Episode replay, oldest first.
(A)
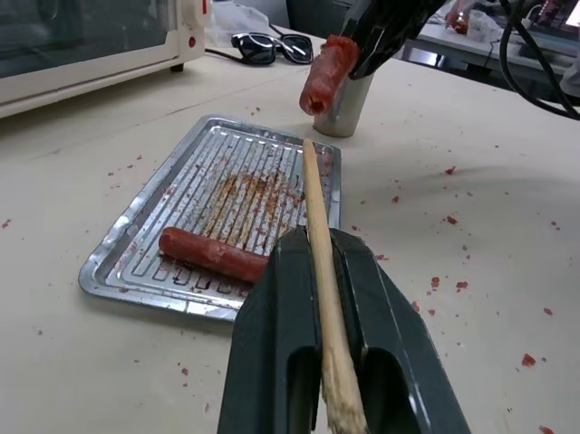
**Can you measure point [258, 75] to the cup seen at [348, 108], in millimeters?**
230 mm

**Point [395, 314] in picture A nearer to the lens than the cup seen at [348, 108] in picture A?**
yes

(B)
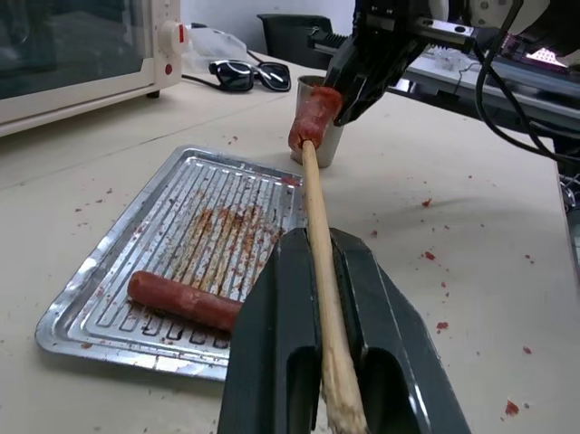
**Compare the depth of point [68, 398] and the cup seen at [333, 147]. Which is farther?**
the cup seen at [333, 147]

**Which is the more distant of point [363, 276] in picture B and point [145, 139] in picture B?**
point [145, 139] in picture B

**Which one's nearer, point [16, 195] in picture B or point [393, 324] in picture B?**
point [393, 324] in picture B

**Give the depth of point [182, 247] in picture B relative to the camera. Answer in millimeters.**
249 mm

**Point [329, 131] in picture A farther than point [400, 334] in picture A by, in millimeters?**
341 mm

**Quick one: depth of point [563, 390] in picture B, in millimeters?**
217 mm

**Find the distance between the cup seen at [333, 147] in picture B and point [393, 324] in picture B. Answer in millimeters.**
352 mm

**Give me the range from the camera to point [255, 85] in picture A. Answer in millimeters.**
516 mm

